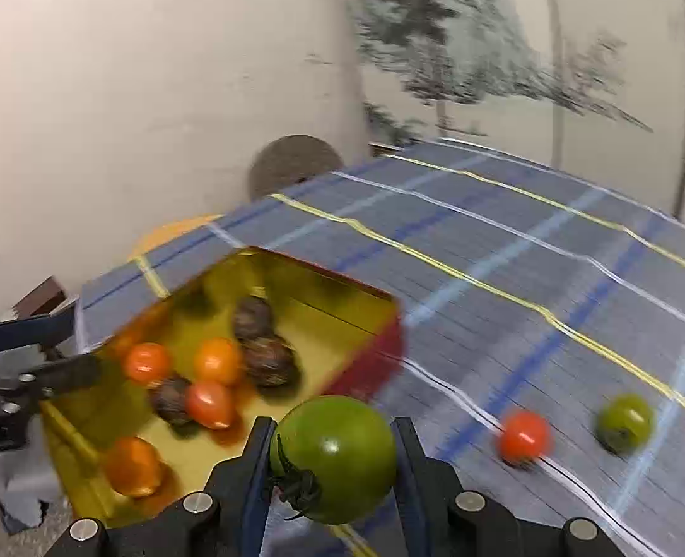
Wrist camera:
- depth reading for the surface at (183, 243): 49.7 cm.
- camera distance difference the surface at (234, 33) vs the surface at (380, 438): 125.4 cm.
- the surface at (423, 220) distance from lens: 43.5 cm.
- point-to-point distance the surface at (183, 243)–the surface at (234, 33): 132.4 cm.
